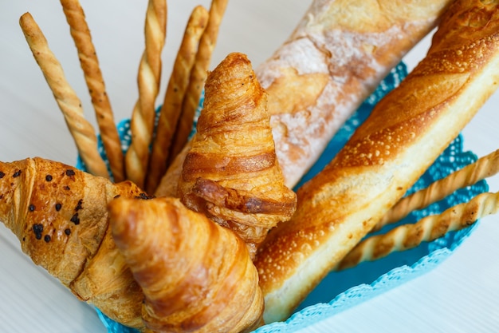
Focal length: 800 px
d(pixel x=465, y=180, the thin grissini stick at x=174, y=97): 19.0cm
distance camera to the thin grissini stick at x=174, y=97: 52.2cm
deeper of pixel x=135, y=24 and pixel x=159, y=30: pixel x=135, y=24
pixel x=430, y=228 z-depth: 47.0cm
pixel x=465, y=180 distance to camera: 47.3cm
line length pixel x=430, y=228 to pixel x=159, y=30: 20.2cm
